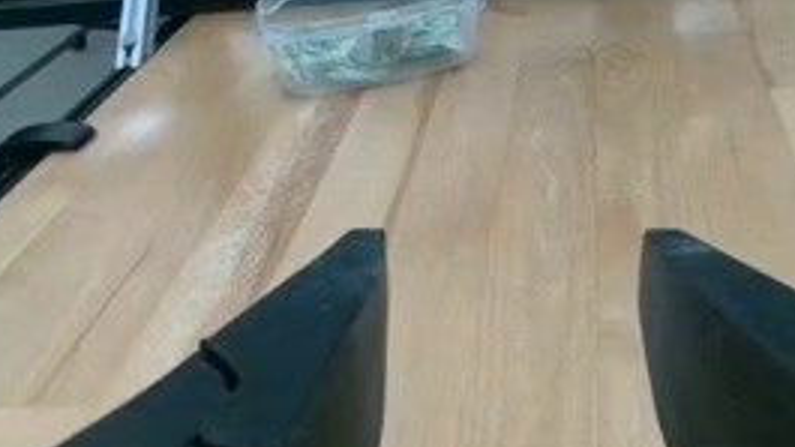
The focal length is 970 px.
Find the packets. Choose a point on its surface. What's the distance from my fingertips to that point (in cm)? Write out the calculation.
Where the fingertips would meet: pixel (510, 268), depth ≈ 10.9 cm
Packets: pixel (373, 31), depth ≈ 61.9 cm
Forward = object depth − fingertip depth = 61.9 − 10.9 = 51.0 cm
Right of the fingertips ≈ -3.8 cm
Down from the fingertips ≈ -6.4 cm
Distance = √(forward² + right² + down²) = √(51.0² + (-3.8)² + (-6.4)²) = 51.5 cm
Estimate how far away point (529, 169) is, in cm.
48.3
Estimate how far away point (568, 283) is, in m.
0.39
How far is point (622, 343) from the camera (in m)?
0.35
